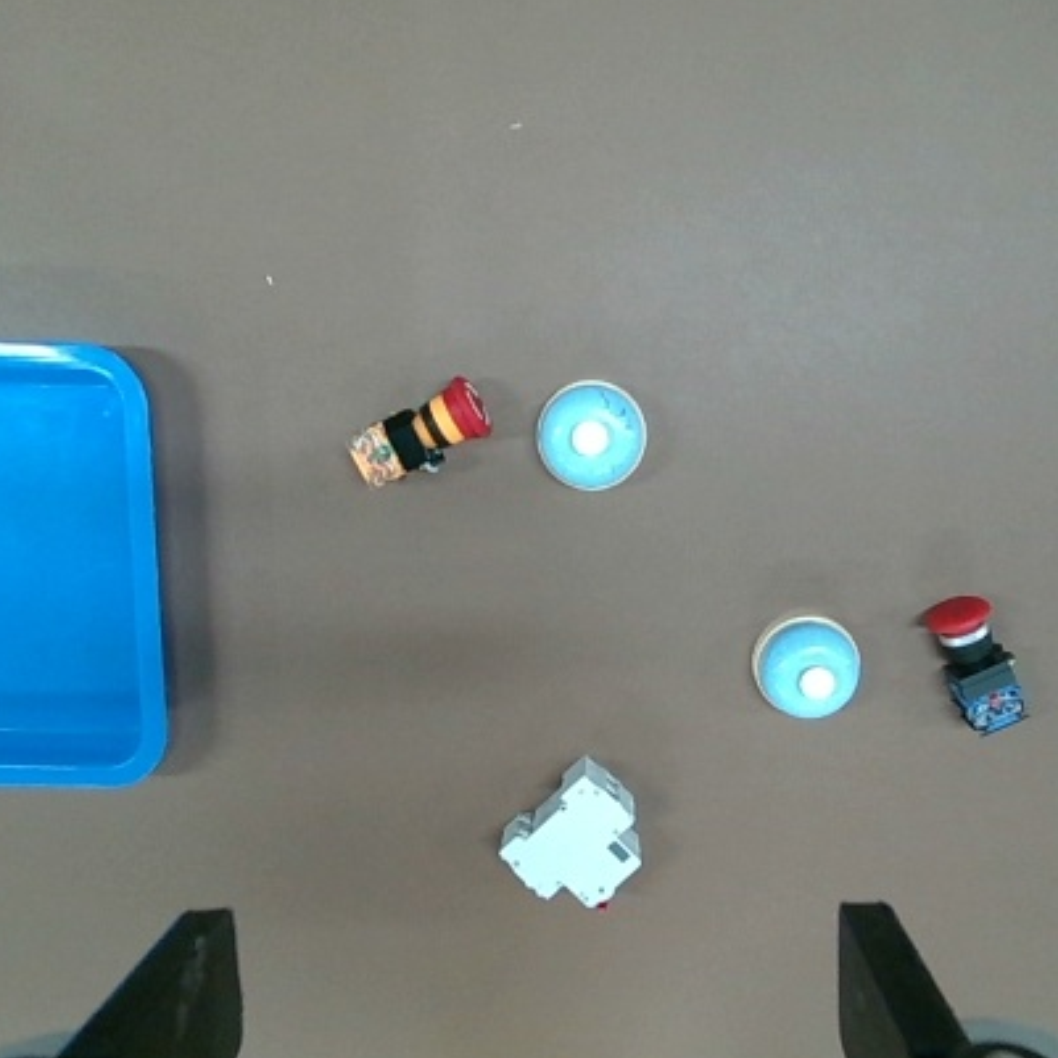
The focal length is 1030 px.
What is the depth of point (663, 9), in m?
0.560
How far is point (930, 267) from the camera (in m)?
0.584
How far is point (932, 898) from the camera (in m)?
0.657
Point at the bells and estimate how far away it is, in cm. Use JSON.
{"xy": [597, 434], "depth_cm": 56.8}
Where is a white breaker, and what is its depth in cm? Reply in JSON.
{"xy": [576, 837], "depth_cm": 61.2}
